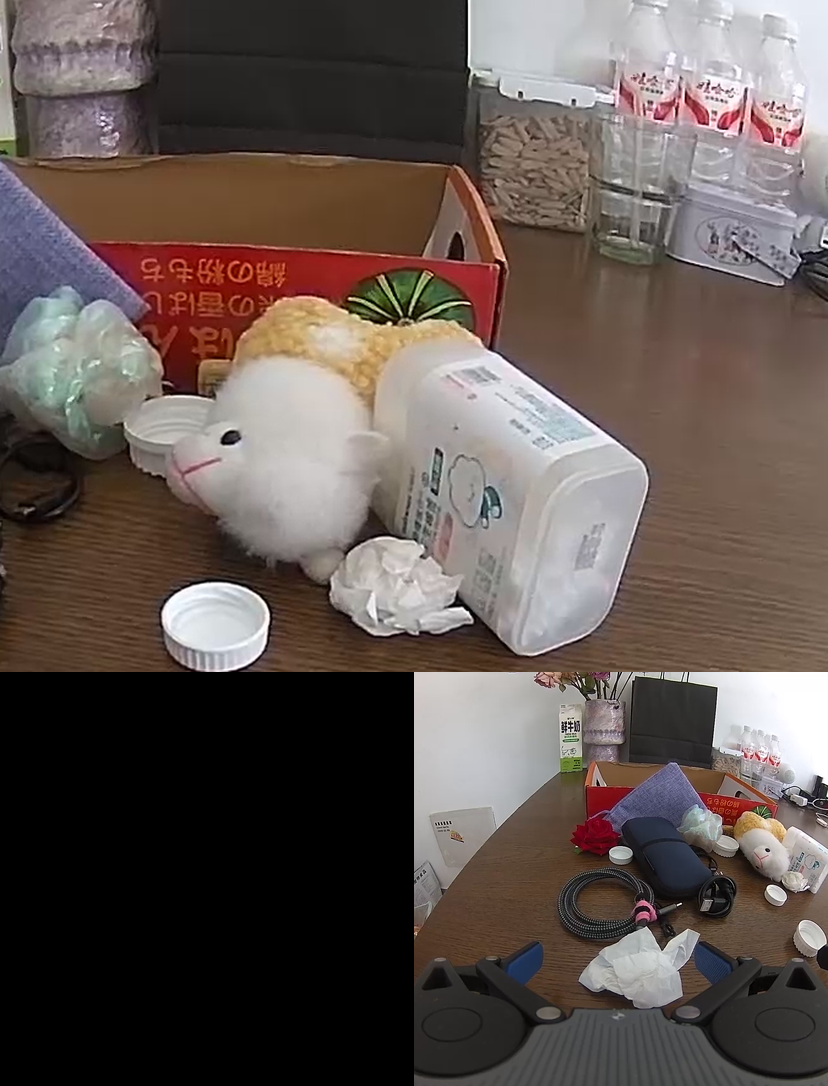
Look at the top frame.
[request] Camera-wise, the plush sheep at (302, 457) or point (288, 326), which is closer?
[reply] The nearer one is the plush sheep at (302, 457).
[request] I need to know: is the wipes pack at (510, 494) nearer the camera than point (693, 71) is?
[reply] yes
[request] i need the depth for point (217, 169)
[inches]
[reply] 22.6 in or so.
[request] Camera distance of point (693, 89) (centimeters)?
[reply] That's 77.8 cm.
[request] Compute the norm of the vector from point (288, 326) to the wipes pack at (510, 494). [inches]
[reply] ~4.6 in
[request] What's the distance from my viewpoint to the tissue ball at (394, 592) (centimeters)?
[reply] Maybe 25.3 cm.
